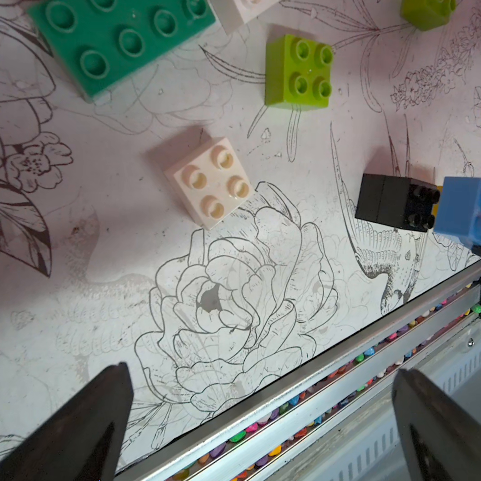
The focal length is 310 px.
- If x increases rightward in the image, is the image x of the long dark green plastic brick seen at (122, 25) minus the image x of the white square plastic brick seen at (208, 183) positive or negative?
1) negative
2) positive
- 1
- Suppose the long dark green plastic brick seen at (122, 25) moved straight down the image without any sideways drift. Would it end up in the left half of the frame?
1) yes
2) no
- 1
